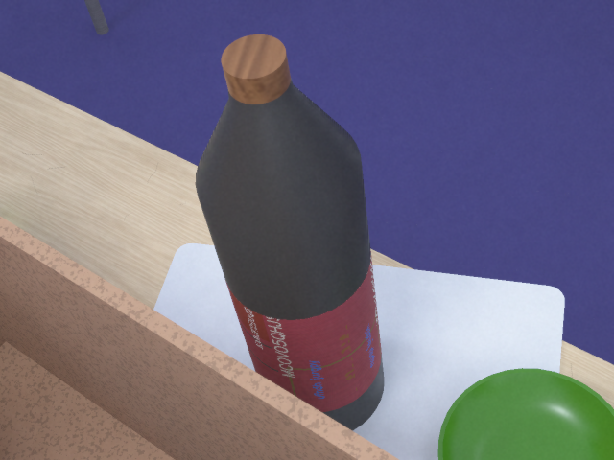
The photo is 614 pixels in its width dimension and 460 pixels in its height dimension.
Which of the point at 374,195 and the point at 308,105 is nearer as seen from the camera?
the point at 308,105

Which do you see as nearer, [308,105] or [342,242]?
[308,105]

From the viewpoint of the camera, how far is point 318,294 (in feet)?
1.621

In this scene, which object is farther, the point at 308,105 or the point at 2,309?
the point at 2,309

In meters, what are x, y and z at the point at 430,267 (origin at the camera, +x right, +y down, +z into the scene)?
(0.204, 0.063, 1.506)

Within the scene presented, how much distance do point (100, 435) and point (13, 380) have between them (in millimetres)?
89

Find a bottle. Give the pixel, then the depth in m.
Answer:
[294,236], 0.450 m

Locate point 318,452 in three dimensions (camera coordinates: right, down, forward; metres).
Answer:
(0.005, 0.102, 0.414)

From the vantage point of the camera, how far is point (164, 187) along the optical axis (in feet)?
2.615

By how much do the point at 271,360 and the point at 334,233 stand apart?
5.06 inches

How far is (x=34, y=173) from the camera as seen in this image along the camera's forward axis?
826 mm

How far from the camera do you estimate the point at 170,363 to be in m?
0.460

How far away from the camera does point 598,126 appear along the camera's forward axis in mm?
1654

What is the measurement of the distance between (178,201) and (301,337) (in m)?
0.294

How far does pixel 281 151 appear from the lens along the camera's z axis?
432mm

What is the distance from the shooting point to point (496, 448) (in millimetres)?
608

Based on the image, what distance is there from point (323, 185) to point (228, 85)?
0.225 ft

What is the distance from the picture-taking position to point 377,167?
5.432 ft
